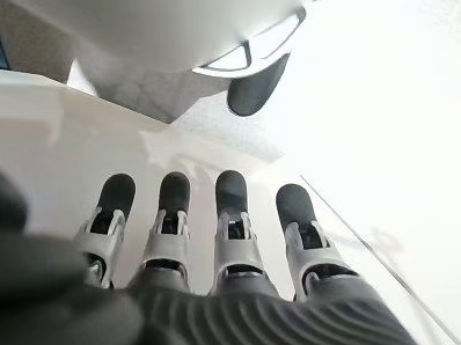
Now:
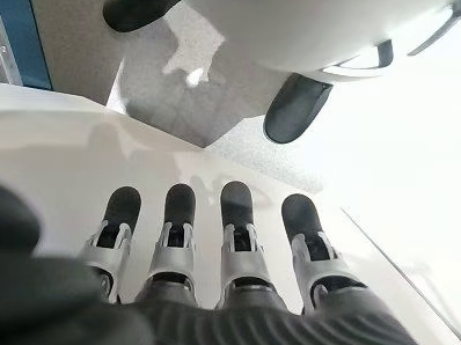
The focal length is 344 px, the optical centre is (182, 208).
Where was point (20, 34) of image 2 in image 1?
out of view
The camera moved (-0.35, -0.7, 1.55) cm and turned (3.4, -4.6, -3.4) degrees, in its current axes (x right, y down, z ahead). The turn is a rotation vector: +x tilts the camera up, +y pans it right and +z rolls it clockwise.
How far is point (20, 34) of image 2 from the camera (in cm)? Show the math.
Match in image 1: out of view, so can't triangulate
Depth by eye: about 35.6 cm
